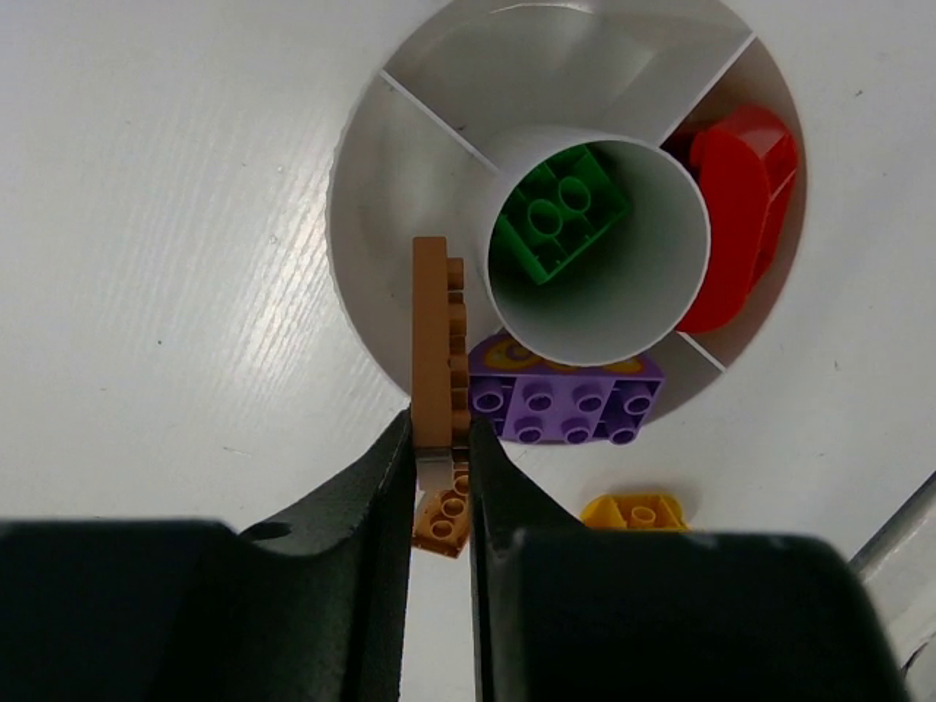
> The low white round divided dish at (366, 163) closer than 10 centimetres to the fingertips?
yes
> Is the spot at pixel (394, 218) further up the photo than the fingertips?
Yes.
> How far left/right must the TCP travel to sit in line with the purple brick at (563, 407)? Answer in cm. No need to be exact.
4 centimetres right or so.
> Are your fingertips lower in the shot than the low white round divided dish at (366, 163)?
Yes.
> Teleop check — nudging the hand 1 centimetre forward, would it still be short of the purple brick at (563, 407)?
yes
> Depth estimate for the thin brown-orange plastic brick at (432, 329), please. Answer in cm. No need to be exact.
I'd estimate 14 centimetres.
